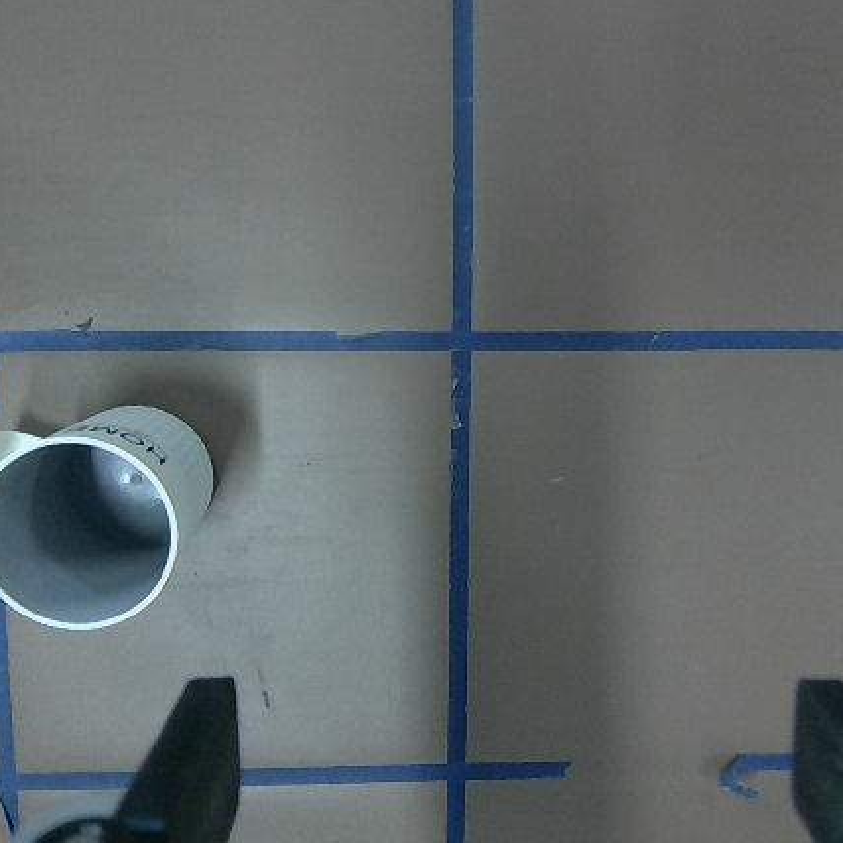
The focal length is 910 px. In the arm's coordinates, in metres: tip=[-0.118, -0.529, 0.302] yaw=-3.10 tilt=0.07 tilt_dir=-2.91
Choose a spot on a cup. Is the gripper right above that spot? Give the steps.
Cup: at (81, 513)
Where the gripper would land: (428, 424)
Offset right in the image ~ -0.178 m
Offset up in the image ~ -0.040 m
Image right, in the arm's axes = (cos(yaw), sin(yaw)) = (cos(-3.10), sin(-3.10)) = (-0.999, -0.042)
Image up, in the arm's axes = (-sin(yaw), cos(yaw)) = (0.042, -0.999)
Move = offset right * image right + offset up * image up = -0.178 * (-0.999, -0.042) + (-0.040) * (0.042, -0.999) = (0.176, 0.047) m
Goal = tip + move = (-0.118, -0.529) + (0.176, 0.047) = (0.058, -0.482) m
Distance to move = sqrt(0.176**2 + 0.047**2) = 0.182 m
Lined up (within 0.02 m)? 0.182 >= 0.02, so no
